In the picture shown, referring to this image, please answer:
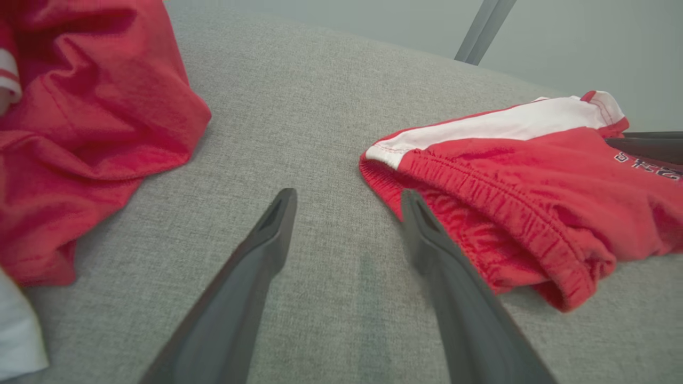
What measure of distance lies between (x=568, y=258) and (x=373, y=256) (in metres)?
0.092

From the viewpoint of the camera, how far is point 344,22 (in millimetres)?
596

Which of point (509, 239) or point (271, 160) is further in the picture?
point (271, 160)

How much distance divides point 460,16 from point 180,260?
0.696 m

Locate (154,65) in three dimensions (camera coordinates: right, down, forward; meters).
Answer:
(-0.086, -0.054, 0.116)

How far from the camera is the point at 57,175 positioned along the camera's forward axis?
0.110 meters

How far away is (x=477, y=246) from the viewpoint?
134 millimetres

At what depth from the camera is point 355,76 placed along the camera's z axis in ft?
0.798

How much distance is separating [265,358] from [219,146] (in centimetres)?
12.1

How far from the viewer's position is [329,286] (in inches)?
5.01

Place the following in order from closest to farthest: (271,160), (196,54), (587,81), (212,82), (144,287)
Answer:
(144,287) → (271,160) → (212,82) → (196,54) → (587,81)

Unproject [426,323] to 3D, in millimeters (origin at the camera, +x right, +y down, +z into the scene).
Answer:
(41, 69, 125)

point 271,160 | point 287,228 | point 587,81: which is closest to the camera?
point 287,228

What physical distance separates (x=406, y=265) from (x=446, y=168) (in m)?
0.058

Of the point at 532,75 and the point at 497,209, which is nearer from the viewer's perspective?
the point at 497,209

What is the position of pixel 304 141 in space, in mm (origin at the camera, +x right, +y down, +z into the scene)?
(-25, -29, 178)

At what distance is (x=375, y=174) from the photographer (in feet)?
0.547

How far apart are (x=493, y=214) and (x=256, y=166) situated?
135 mm

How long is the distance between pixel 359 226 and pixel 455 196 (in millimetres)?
55

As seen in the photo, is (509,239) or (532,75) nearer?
(509,239)

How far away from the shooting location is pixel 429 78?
271 millimetres

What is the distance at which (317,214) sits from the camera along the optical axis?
147 mm

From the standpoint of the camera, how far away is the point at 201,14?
0.928 ft
